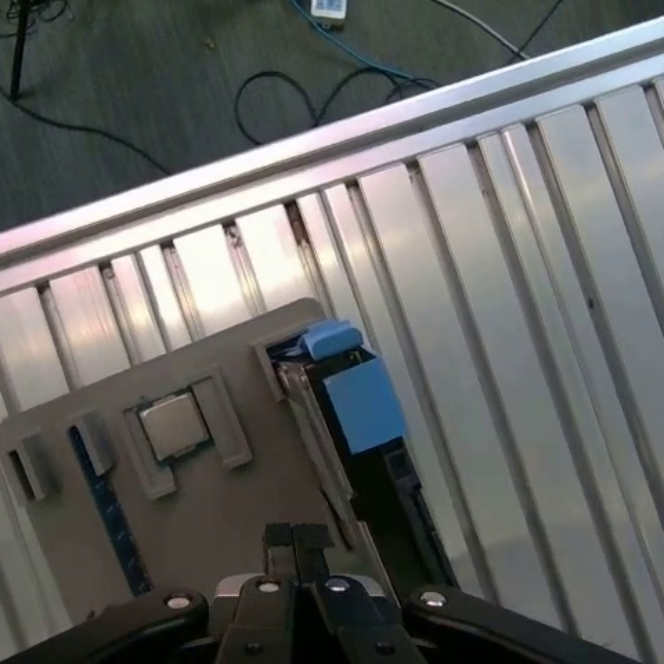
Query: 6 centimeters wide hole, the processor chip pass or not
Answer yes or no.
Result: Yes
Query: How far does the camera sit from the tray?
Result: 32.3 centimeters
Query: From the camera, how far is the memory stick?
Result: 30.4 centimeters
